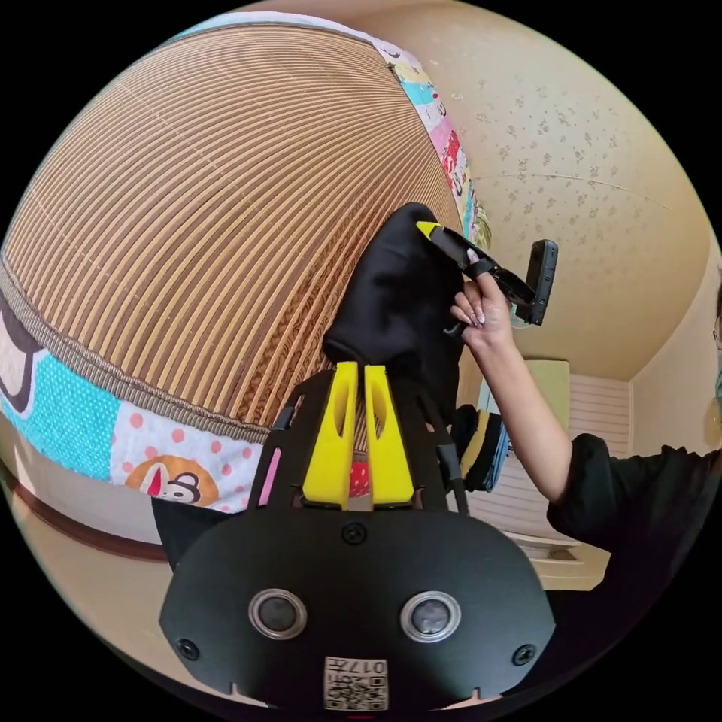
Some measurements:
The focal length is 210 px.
How much distance lies between point x=345, y=254 and point x=368, y=241, point to point? Measure in centimetres. -> Close to 5 centimetres.
Tell me the distance from the camera to point x=368, y=241. Measure in centimetres. -> Roughly 23 centimetres.
Distance, point x=550, y=326 to point x=368, y=284? Measure in centimetres. -> roughly 253 centimetres
Which of point x=518, y=485 and point x=345, y=254 is the camera farther from? -> I'd go with point x=518, y=485.
How far is point x=535, y=505 located from point x=518, y=485? Measure in centimetres. -> About 37 centimetres.
How far does point x=294, y=453 lie from the point of view of this shot? Measure in centimetres. -> Roughly 7 centimetres.
